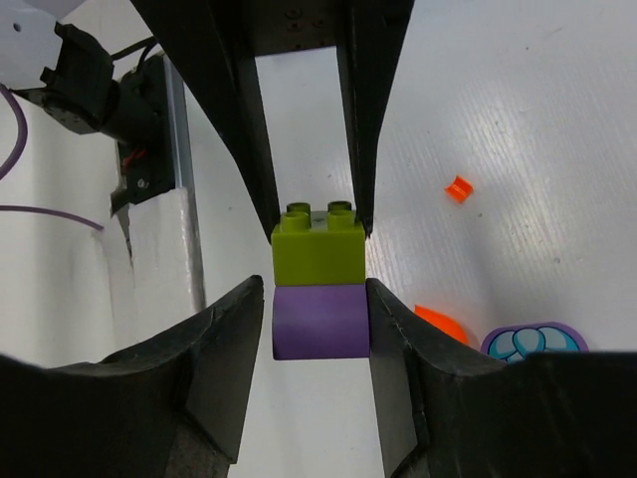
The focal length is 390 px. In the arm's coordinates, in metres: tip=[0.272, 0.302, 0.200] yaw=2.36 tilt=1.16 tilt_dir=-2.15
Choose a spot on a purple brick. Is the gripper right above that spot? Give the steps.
Purple brick: pixel (319, 321)
Spot straight below the gripper: (312, 285)
Offset right in the image ≈ 0.011 m
Offset up in the image ≈ -0.013 m
Image right, in the arm's axes = (cos(yaw), sin(yaw)) = (cos(2.36), sin(2.36)) = (-0.710, 0.704)
Image up, in the arm's axes = (-sin(yaw), cos(yaw)) = (-0.704, -0.710)
Move = offset right · image right + offset up · image up = 0.011 · (-0.710, 0.704) + (-0.013) · (-0.704, -0.710) = (0.001, 0.017) m
Goal = tip + move = (0.272, 0.302) + (0.001, 0.017) = (0.273, 0.319) m
Length of the move = √(0.001² + 0.017²) = 0.017 m
Lined up (within 0.02 m)? 0.017 < 0.02, so yes
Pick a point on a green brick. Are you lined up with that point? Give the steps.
Green brick: pixel (317, 244)
Spot straight below the gripper: (312, 285)
Offset right in the image ≈ 0.011 m
Offset up in the image ≈ 0.011 m
Image right, in the arm's axes = (cos(yaw), sin(yaw)) = (cos(2.36), sin(2.36)) = (-0.710, 0.704)
Image up, in the arm's axes = (-sin(yaw), cos(yaw)) = (-0.704, -0.710)
Move = offset right · image right + offset up · image up = 0.011 · (-0.710, 0.704) + 0.011 · (-0.704, -0.710) = (-0.016, 0.000) m
Goal = tip + move = (0.272, 0.302) + (-0.016, 0.000) = (0.256, 0.302) m
Length of the move = √((-0.016)² + 0.000²) = 0.016 m
Lined up (within 0.02 m)? 0.016 < 0.02, so yes
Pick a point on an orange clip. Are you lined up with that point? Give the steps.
Orange clip: pixel (461, 188)
Spot straight below the gripper: (312, 285)
Offset right in the image ≈ 0.039 m
Offset up in the image ≈ 0.097 m
Image right, in the arm's axes = (cos(yaw), sin(yaw)) = (cos(2.36), sin(2.36)) = (-0.710, 0.704)
Image up, in the arm's axes = (-sin(yaw), cos(yaw)) = (-0.704, -0.710)
Move = offset right · image right + offset up · image up = 0.039 · (-0.710, 0.704) + 0.097 · (-0.704, -0.710) = (-0.096, -0.041) m
Goal = tip + move = (0.272, 0.302) + (-0.096, -0.041) = (0.176, 0.261) m
Length of the move = √((-0.096)² + (-0.041)²) = 0.104 m
Lined up (within 0.02 m)? 0.104 ≥ 0.02, so no
